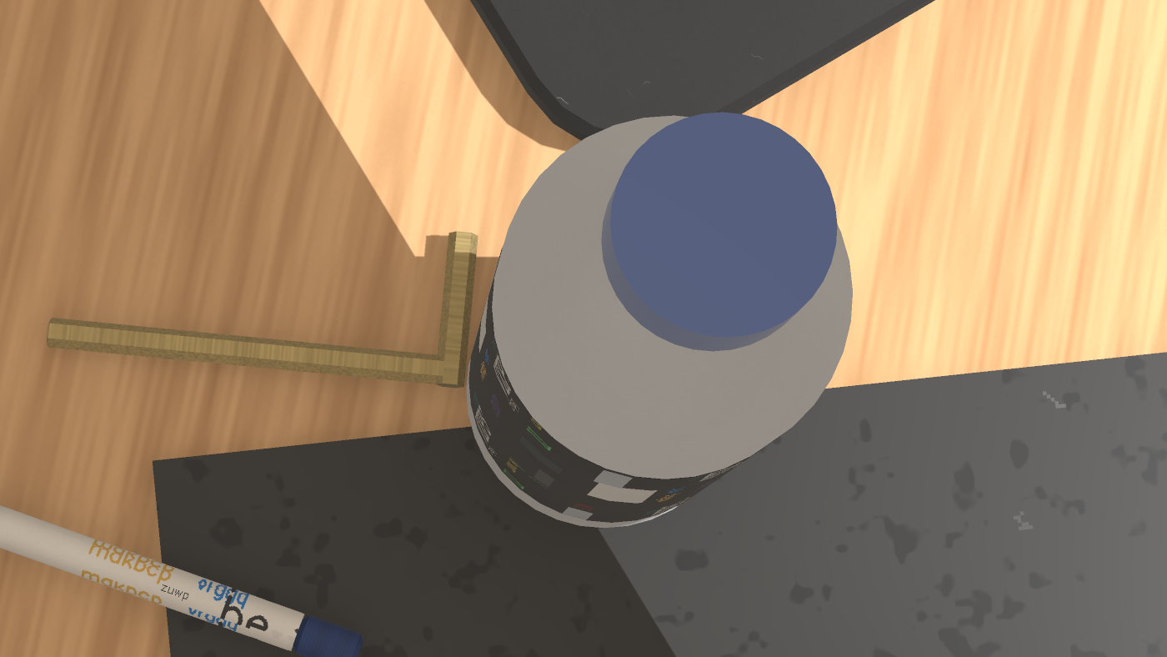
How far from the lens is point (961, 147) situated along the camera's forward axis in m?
0.525

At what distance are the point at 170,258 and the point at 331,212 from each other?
0.033m

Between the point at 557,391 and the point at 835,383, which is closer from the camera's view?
the point at 557,391

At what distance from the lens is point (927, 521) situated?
0.510 meters

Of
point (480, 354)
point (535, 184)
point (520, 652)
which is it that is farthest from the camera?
point (520, 652)

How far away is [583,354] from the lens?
1.212 feet

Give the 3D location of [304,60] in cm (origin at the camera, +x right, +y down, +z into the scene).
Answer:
(-5.6, -5.4, 51.6)

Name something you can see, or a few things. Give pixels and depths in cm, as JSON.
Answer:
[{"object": "hex key", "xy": [303, 353], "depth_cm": 50.2}]

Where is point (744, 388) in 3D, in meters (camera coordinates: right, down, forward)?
(0.023, 0.009, 0.368)

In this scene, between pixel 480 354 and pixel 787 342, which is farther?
pixel 480 354

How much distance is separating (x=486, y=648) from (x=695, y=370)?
0.153 metres

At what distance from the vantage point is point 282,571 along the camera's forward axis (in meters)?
0.498

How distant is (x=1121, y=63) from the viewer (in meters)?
0.530

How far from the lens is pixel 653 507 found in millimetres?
459

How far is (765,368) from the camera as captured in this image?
366 millimetres

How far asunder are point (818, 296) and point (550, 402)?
0.143 feet

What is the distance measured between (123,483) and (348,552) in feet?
0.150

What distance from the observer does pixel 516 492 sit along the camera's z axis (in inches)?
19.62
